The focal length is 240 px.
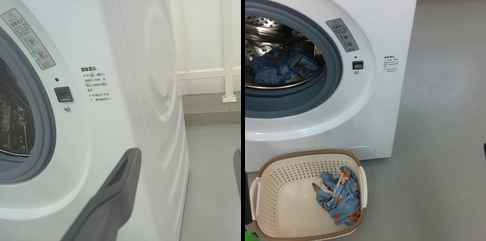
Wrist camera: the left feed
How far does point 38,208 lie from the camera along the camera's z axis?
500 mm

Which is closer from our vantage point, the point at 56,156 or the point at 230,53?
the point at 56,156

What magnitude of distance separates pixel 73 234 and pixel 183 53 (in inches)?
42.12

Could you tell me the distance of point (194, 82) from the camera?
3.671 ft

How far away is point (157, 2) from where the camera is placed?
0.456 metres

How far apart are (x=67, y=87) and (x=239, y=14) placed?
2.897 feet

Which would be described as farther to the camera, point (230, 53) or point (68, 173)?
point (230, 53)

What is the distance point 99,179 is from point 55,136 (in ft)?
0.316

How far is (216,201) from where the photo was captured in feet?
2.154

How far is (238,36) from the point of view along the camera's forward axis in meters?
0.933

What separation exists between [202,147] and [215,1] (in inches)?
24.10

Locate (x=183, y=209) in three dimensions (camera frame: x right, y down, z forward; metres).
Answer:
(0.181, 0.263, 0.666)

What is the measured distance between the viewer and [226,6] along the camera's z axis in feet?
2.856

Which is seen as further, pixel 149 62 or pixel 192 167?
pixel 192 167

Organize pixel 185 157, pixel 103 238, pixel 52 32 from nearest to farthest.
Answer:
pixel 103 238 → pixel 52 32 → pixel 185 157

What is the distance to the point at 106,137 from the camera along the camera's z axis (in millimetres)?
343

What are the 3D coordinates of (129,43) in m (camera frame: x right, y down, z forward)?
(0.011, -0.105, 0.325)

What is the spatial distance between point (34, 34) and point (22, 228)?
39.7cm

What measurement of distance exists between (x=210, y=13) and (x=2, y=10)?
0.856 m

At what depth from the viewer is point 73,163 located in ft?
1.358

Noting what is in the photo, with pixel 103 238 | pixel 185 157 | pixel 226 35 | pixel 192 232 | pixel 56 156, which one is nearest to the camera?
pixel 103 238

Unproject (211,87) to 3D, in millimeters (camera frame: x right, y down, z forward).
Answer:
(440, -165, 1100)

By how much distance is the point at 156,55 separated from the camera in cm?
44.1
